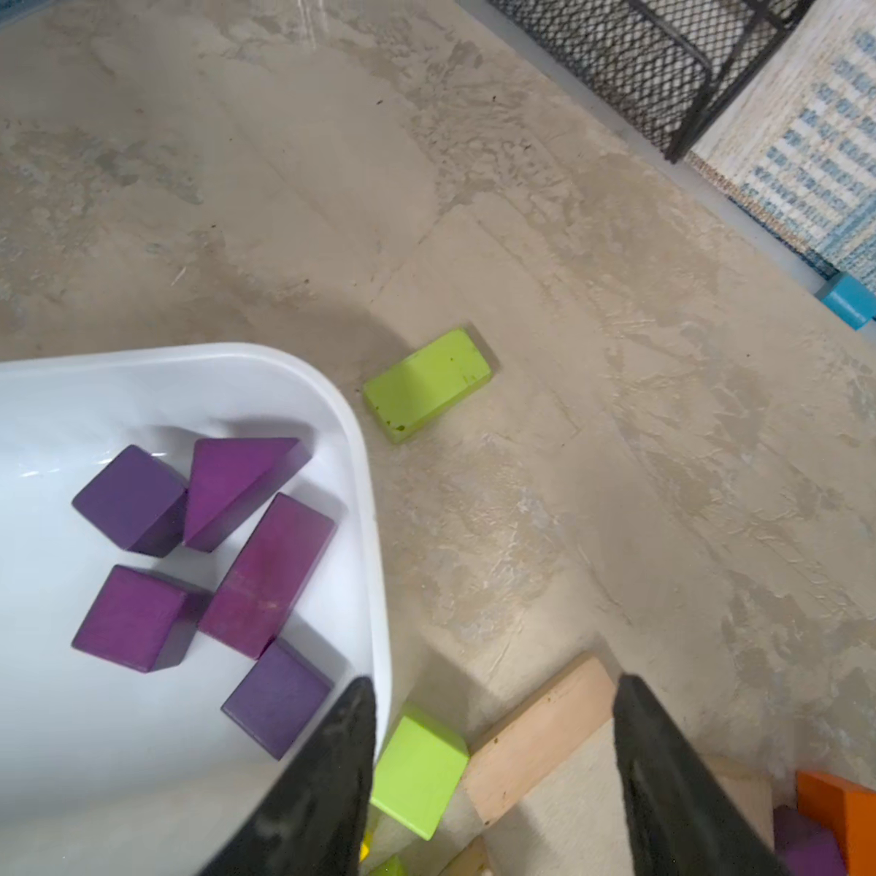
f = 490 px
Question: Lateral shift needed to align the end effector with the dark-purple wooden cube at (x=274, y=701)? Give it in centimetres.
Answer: left: 9.0

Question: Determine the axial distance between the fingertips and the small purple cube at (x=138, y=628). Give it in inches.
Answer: 2.8

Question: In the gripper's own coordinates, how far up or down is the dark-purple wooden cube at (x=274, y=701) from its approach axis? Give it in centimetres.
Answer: down: 8.9

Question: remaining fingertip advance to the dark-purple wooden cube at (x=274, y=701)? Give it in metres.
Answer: 0.068

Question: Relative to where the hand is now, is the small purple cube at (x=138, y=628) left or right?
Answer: left

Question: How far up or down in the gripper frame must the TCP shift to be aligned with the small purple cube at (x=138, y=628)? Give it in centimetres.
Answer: down: 5.6

